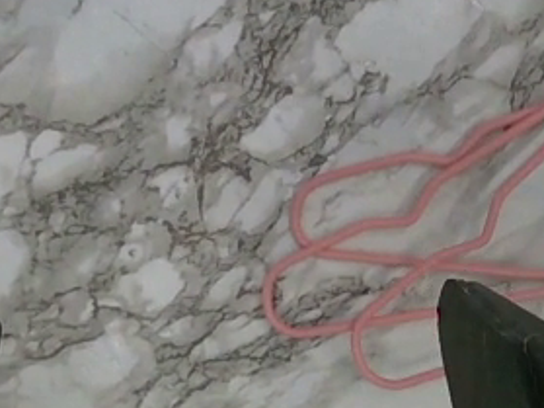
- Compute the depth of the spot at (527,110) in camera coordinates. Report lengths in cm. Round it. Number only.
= 32
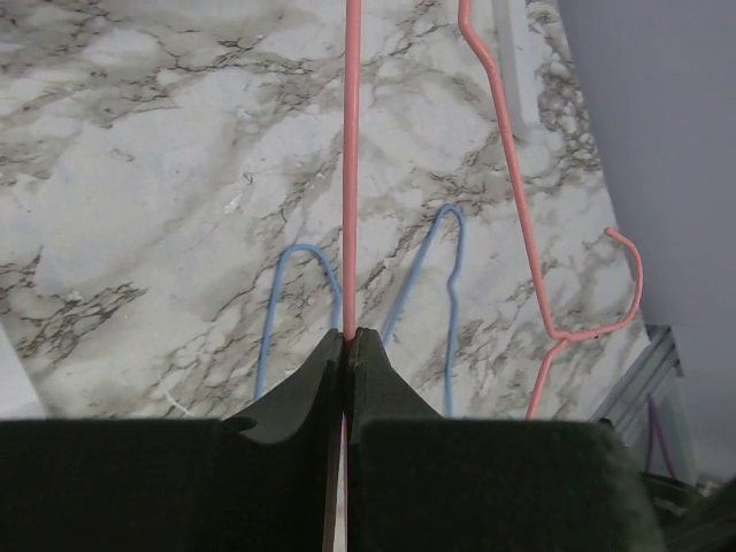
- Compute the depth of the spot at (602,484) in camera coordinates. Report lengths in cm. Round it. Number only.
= 3
